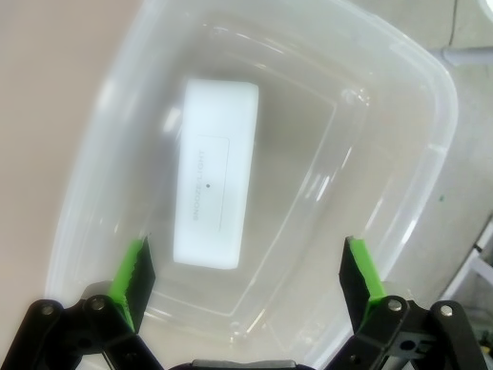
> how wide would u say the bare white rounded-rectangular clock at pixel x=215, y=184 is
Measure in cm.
4.6
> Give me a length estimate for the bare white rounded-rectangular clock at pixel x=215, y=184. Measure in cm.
13.0
